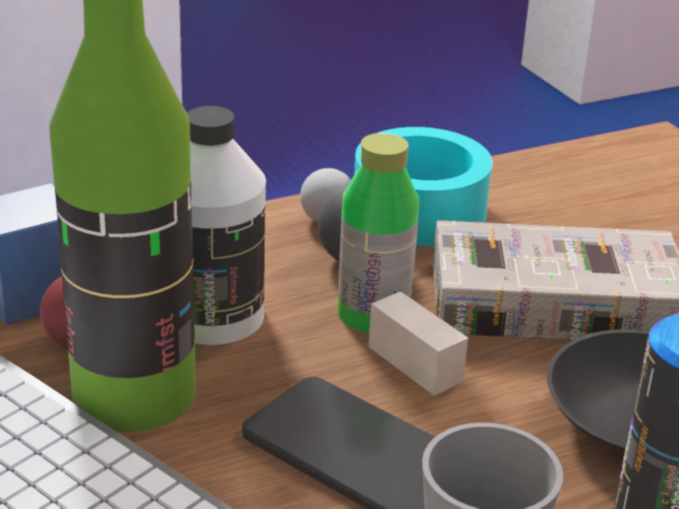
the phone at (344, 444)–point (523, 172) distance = 0.398 m
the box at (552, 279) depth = 0.862 m
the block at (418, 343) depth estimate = 0.806 m
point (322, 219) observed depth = 0.918 m
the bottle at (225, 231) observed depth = 0.803 m
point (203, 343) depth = 0.847 m
